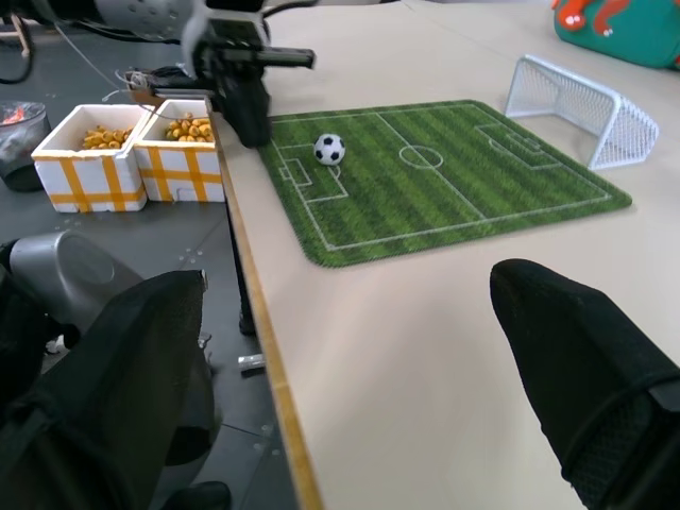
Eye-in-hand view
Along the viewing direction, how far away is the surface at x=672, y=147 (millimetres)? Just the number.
364
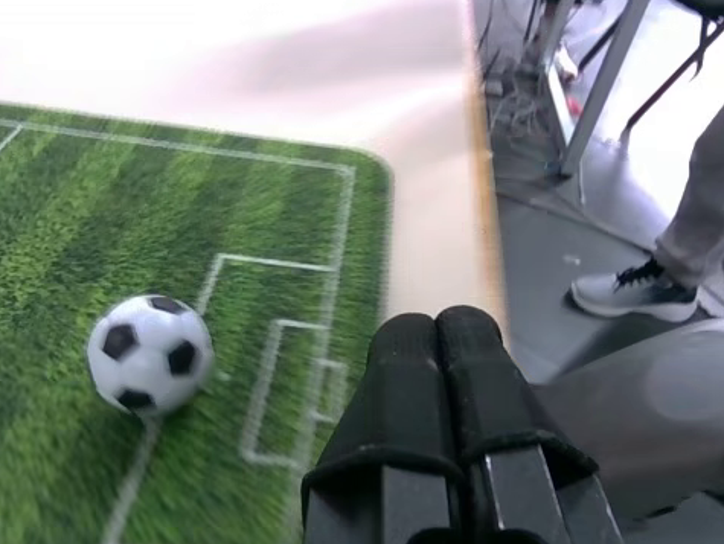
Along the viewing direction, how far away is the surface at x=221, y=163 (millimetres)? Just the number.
199
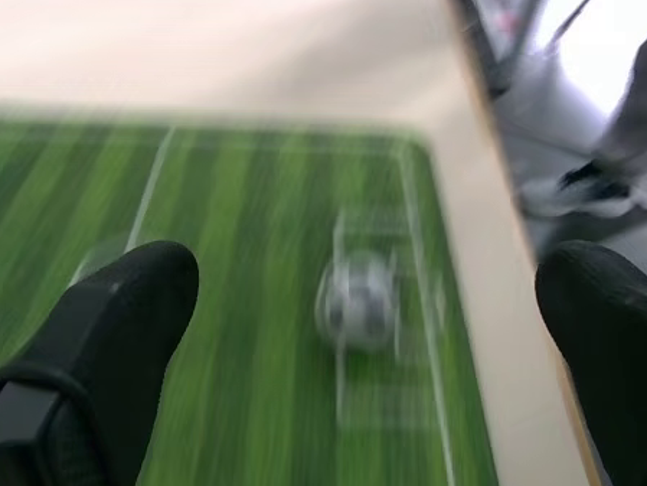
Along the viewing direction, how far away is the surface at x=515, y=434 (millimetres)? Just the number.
168
